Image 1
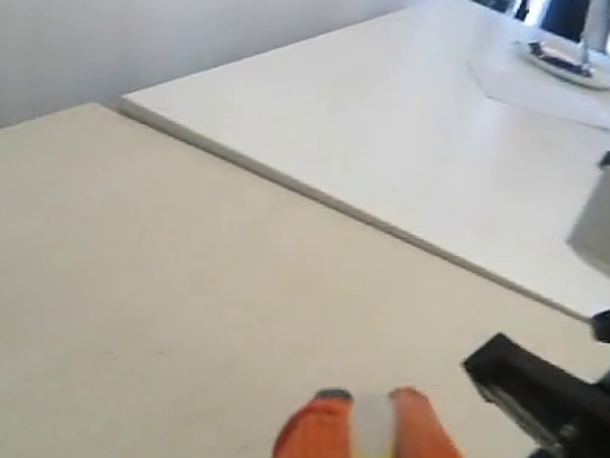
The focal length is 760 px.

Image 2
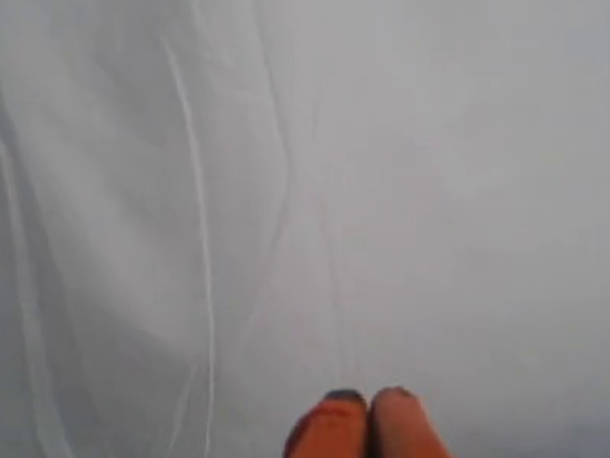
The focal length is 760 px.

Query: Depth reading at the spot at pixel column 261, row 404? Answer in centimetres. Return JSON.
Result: {"estimate_cm": 80.0}
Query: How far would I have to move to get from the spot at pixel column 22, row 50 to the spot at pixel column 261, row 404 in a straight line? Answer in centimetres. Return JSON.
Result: {"estimate_cm": 40.5}
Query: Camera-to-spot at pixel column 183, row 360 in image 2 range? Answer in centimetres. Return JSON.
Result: {"estimate_cm": 76.8}
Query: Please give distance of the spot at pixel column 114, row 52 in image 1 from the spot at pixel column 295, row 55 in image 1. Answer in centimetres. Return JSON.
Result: {"estimate_cm": 37.4}
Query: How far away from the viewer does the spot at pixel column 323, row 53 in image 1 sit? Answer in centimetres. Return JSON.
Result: {"estimate_cm": 129.4}
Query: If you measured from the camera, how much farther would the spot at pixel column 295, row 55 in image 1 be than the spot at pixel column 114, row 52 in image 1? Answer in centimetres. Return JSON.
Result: {"estimate_cm": 30.2}
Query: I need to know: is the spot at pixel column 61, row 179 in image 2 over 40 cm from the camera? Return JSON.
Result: {"estimate": true}
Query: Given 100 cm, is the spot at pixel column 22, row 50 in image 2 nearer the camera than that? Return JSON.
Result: {"estimate": true}
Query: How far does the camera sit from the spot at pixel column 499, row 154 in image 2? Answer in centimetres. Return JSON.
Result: {"estimate_cm": 83.1}
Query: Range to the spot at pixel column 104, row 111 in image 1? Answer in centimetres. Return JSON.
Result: {"estimate_cm": 88.4}
